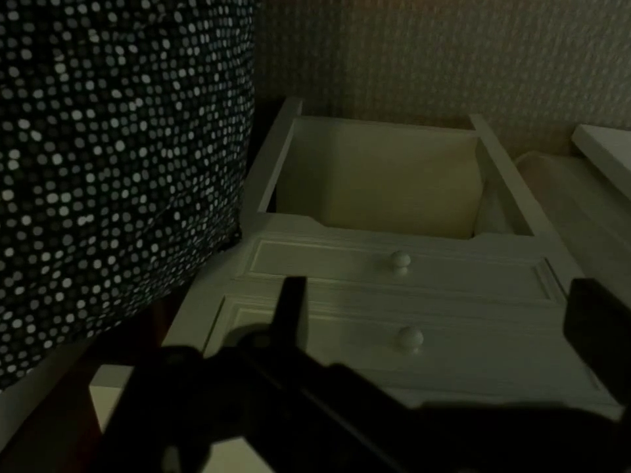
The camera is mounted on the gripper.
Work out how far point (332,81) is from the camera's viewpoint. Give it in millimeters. About 863 mm.
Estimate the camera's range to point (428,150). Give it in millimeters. About 786 mm.
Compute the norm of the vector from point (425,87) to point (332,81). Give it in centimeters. About 16.7 cm.
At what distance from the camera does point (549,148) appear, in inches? About 34.3 in.
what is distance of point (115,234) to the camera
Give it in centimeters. About 28.2 cm.
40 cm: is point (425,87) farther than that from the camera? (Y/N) Y.
